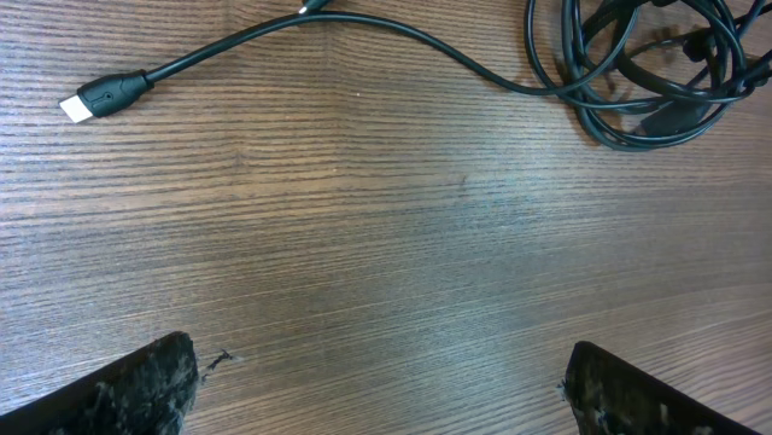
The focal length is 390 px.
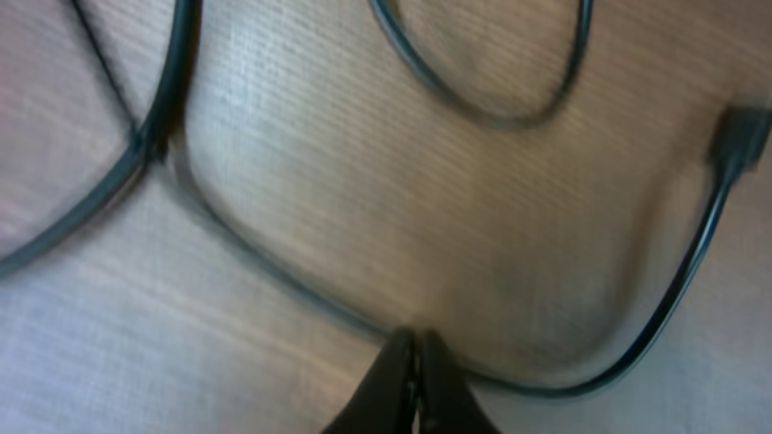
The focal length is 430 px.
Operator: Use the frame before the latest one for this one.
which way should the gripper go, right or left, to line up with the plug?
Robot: Left
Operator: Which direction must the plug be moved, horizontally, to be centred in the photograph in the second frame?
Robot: Left
